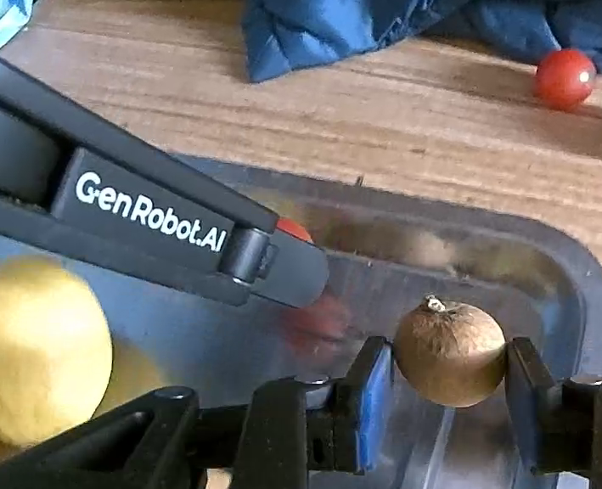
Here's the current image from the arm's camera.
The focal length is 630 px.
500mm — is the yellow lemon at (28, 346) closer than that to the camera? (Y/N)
Y

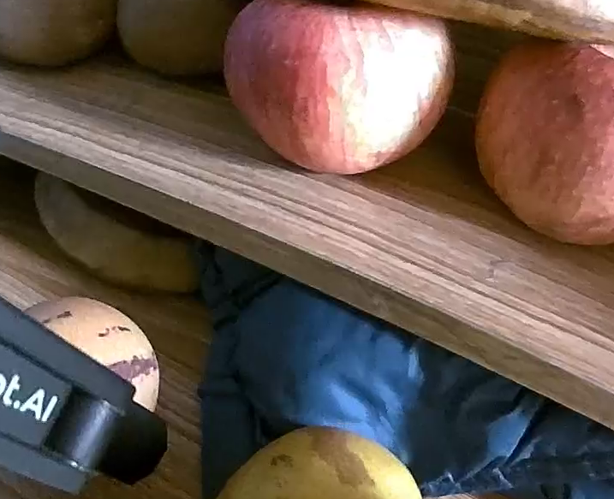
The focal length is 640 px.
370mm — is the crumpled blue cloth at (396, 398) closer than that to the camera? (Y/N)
Y

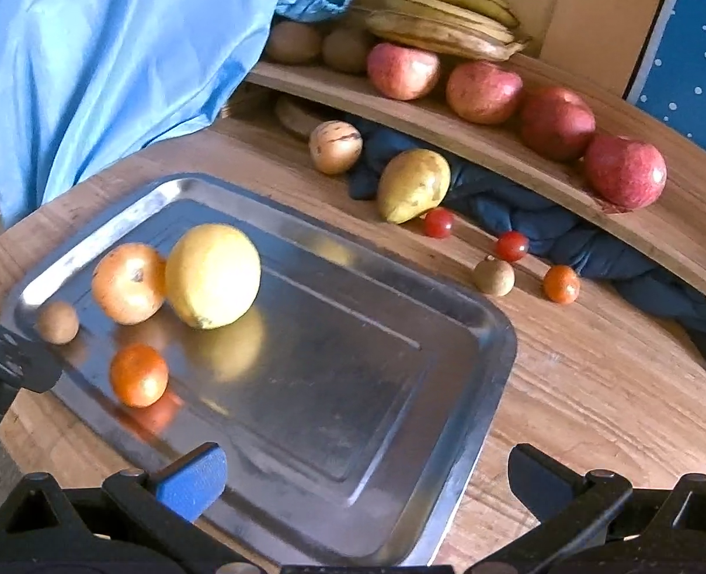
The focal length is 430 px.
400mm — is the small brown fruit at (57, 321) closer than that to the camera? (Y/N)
Y

